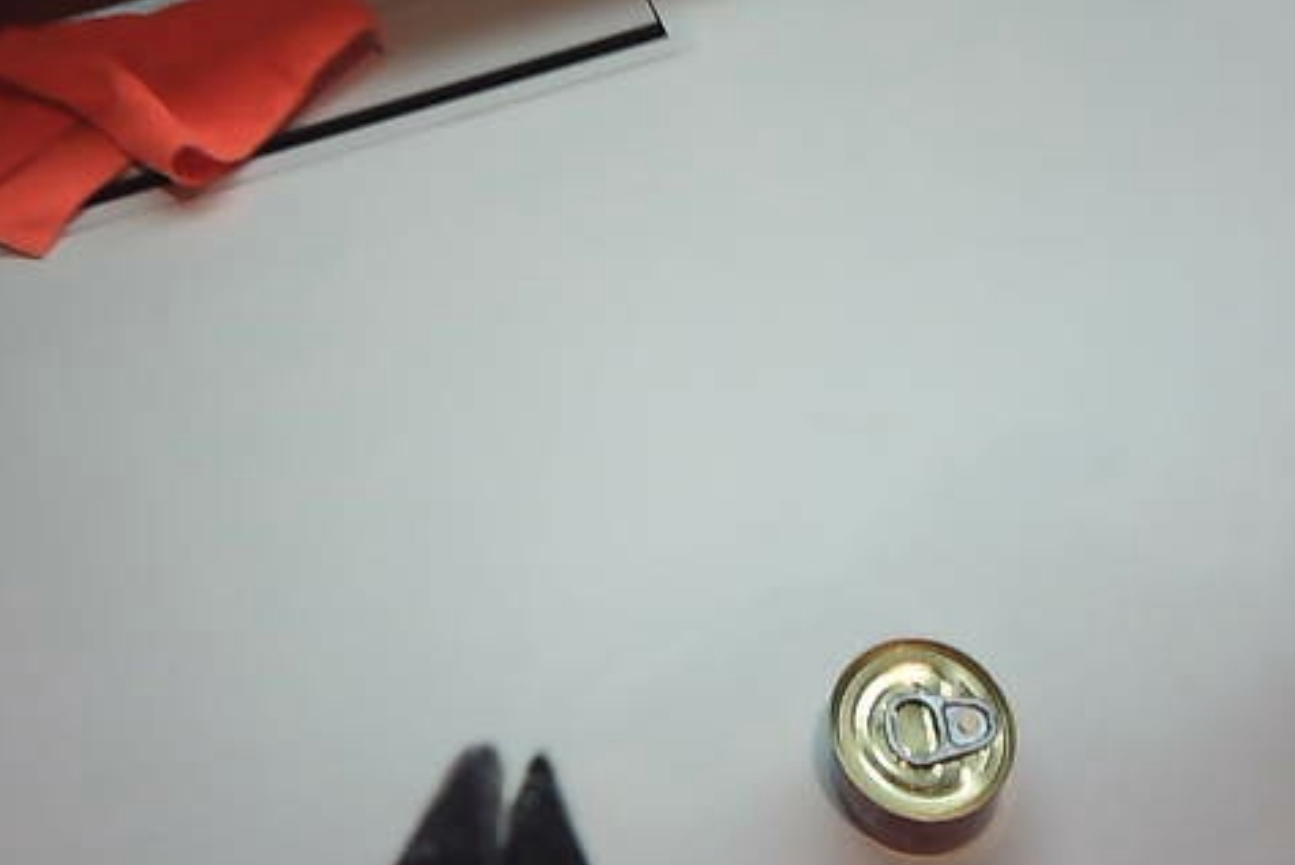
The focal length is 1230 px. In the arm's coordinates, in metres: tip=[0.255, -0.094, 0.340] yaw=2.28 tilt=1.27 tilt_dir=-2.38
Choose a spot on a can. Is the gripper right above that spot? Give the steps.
Can: at (922, 727)
Where the gripper would land: below the picture
Error right in the picture ~ 0.052 m
Error up in the picture ~ 0.113 m
Picture right, in the arm's axes = (cos(yaw), sin(yaw)) = (cos(2.28), sin(2.28)) = (-0.651, 0.759)
Picture up, in the arm's axes = (-sin(yaw), cos(yaw)) = (-0.759, -0.651)
Move = error right * picture right + error up * picture up = 0.052 * (-0.651, 0.759) + 0.113 * (-0.759, -0.651) = (-0.120, -0.034) m
New position = tip + move = (0.255, -0.094) + (-0.120, -0.034) = (0.135, -0.128) m
Distance to move = sqrt((-0.120)**2 + (-0.034)**2) = 0.125 m
Lined up (within 0.02 m)? 0.125 >= 0.02, so no
